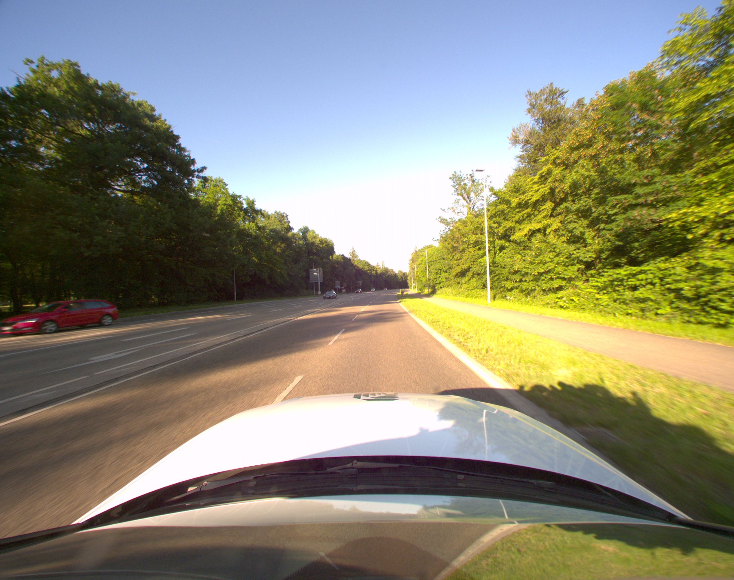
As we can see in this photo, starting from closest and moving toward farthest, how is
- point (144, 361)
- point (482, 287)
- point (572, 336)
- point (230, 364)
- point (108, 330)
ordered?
point (230, 364), point (144, 361), point (572, 336), point (108, 330), point (482, 287)

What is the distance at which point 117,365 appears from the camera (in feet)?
19.6

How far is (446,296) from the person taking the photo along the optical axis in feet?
116

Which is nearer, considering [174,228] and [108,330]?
[108,330]

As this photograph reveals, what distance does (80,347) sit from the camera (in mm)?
8236

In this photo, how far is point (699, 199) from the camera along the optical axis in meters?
8.79

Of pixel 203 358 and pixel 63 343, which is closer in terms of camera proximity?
pixel 203 358

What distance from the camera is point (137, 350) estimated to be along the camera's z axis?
25.1ft

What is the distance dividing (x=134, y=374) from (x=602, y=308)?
15133 millimetres

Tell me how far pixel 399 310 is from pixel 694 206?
14.7 metres

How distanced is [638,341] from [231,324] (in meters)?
14.9

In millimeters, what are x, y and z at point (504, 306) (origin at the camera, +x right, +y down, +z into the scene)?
(8378, 1113, 17340)

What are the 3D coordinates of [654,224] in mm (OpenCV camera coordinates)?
(10959, -2436, 10657)

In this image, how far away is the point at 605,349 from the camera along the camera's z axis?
656 cm

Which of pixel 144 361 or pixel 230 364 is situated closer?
pixel 230 364

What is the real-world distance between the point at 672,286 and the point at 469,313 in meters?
8.22

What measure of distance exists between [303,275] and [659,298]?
59.3 metres

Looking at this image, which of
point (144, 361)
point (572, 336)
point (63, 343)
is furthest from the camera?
point (63, 343)

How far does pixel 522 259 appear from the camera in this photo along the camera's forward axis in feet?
63.1

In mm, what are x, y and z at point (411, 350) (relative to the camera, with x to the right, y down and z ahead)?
(996, 1551, 6931)

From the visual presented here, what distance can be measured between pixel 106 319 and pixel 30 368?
11486 millimetres

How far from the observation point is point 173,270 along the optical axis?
31.0 meters

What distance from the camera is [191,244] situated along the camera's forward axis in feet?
76.2
